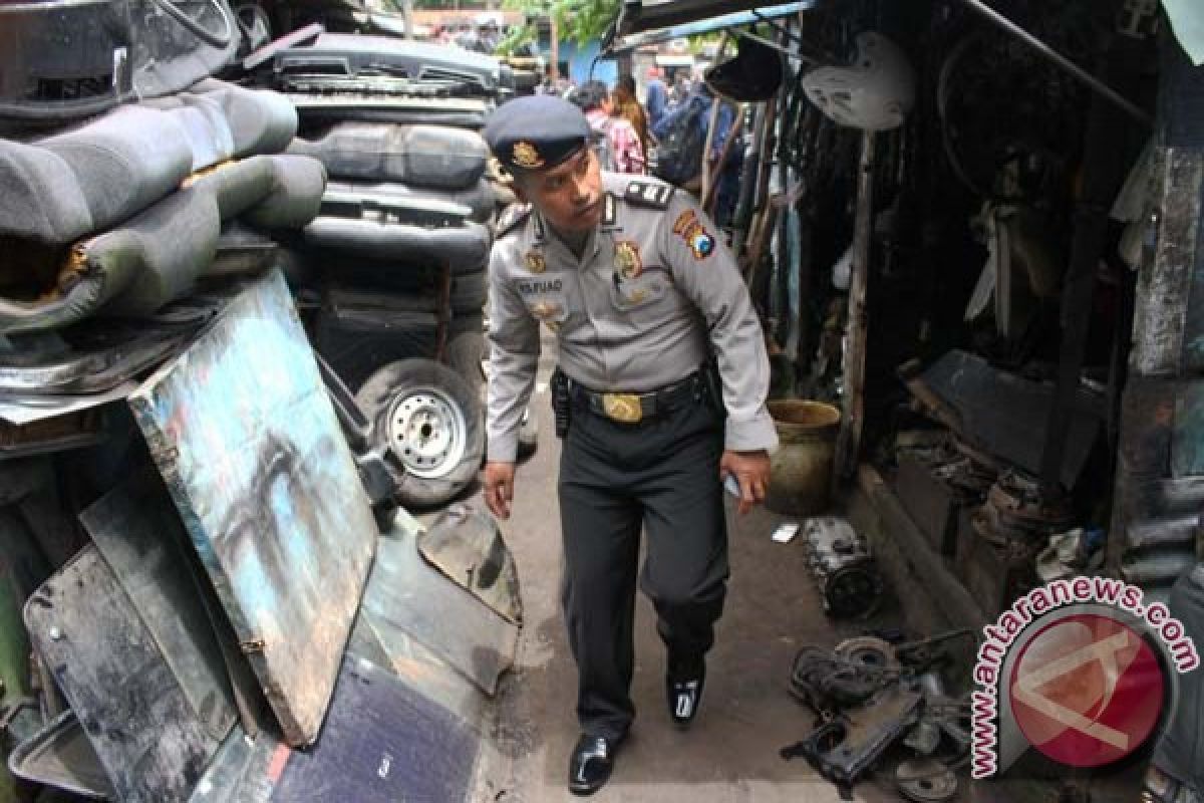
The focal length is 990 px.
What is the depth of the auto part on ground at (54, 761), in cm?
241.0
